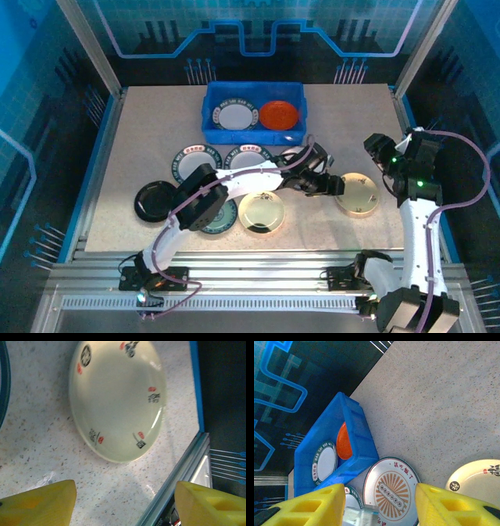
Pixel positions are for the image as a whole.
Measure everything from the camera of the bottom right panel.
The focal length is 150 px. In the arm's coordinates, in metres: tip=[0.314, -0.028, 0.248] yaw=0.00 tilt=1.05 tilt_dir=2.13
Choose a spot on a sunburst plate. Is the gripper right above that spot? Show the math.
Sunburst plate: at (390, 489)
Going straight down, the gripper lands at: (475, 491)
Offset right in the image ≈ -0.179 m
Offset up in the image ≈ 0.006 m
Image right, in the arm's axes = (cos(yaw), sin(yaw)) = (cos(0.00), sin(0.00)) = (1.000, 0.000)
Image up, in the arm's axes = (-sin(yaw), cos(yaw)) = (0.000, 1.000)
Move = offset right * image right + offset up * image up = -0.179 * (1.000, 0.000) + 0.006 * (0.000, 1.000) = (-0.179, 0.006) m
Goal = tip + move = (0.314, -0.028) + (-0.179, 0.006) = (0.135, -0.022) m
Distance to move = sqrt((-0.179)^2 + 0.006^2) = 0.179 m
Lined up (within 0.02 m)? 0.179 >= 0.02, so no
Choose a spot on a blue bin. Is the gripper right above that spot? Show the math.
Blue bin: at (355, 441)
Going straight down, the gripper lands at: (475, 491)
Offset right in the image ≈ -0.213 m
Offset up in the image ≈ 0.117 m
Image right, in the arm's axes = (cos(yaw), sin(yaw)) = (cos(0.00), sin(0.00)) = (1.000, 0.000)
Image up, in the arm's axes = (-sin(yaw), cos(yaw)) = (0.000, 1.000)
Move = offset right * image right + offset up * image up = -0.213 * (1.000, 0.000) + 0.117 * (0.000, 1.000) = (-0.213, 0.117) m
Goal = tip + move = (0.314, -0.028) + (-0.213, 0.117) = (0.101, 0.089) m
Distance to move = sqrt((-0.213)^2 + 0.117^2) = 0.243 m
Lined up (within 0.02 m)? 0.243 >= 0.02, so no
